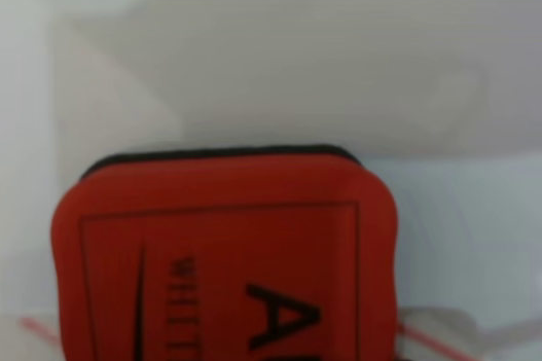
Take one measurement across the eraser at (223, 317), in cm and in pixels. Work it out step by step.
Actual span ≈ 4.9 cm
Opposite edges: (60, 317), (395, 317)
Span in pixels = 395 − 60 = 335 px
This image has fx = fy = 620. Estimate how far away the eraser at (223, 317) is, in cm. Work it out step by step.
Distance = focal length × actual span / span in pixels = 620 × 4.9 / 335 = 9.1 cm
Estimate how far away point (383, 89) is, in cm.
11.7
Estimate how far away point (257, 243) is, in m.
0.09
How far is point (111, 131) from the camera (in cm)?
12.0
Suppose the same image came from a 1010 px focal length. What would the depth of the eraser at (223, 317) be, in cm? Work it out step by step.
Distance = focal length × actual span / span in pixels = 1010 × 4.9 / 335 = 14.8 cm
